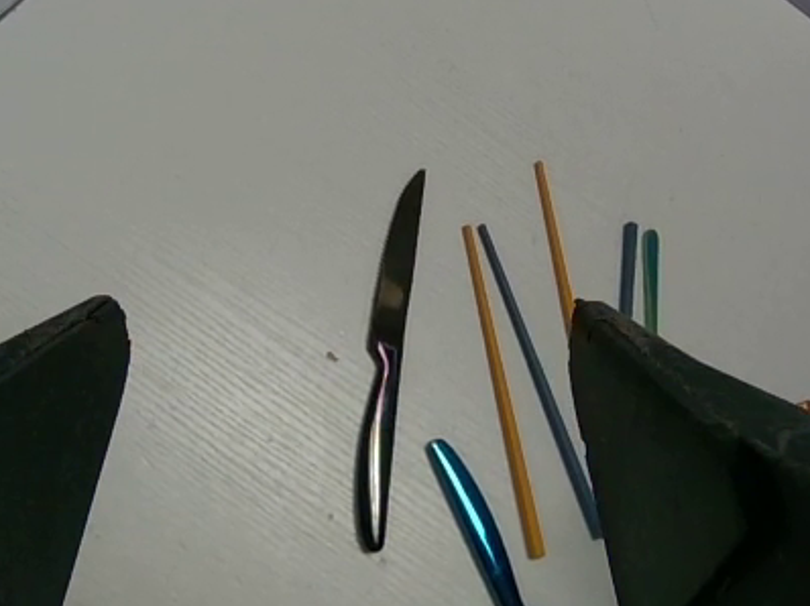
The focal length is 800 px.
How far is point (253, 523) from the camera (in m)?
0.38
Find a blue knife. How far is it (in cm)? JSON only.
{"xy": [495, 558], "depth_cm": 40.8}
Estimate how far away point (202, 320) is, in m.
0.41
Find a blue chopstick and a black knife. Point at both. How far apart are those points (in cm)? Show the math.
Blue chopstick: at (536, 373), depth ≈ 45.7 cm
Black knife: at (389, 362), depth ≈ 43.0 cm
Offset in the image plane ≈ 8.5 cm
Depth offset = 45.7 − 43.0 = 2.7 cm
Straight-line distance = √(offset in the image plane² + depth offset²) = √(8.5² + 2.7²) = 8.9 cm
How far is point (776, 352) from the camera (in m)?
0.52
